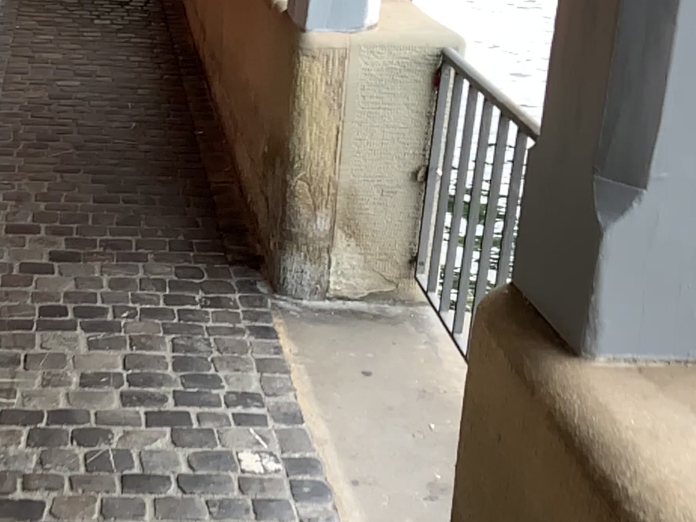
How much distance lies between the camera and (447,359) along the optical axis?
3.32 m

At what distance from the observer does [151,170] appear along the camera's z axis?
173 inches

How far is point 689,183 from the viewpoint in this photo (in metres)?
1.58

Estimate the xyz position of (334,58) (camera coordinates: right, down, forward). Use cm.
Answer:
(-3, -53, 331)

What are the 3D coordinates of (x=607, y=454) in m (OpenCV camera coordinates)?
(0.28, 0.21, 1.43)

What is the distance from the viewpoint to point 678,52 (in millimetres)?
1498

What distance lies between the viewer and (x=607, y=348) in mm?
1627

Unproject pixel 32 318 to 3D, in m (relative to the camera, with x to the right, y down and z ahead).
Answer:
(-0.82, 0.15, 3.21)

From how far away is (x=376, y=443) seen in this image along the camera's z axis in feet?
9.39

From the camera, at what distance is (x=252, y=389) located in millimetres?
3010

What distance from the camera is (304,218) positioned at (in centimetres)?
350

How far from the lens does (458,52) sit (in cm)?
342
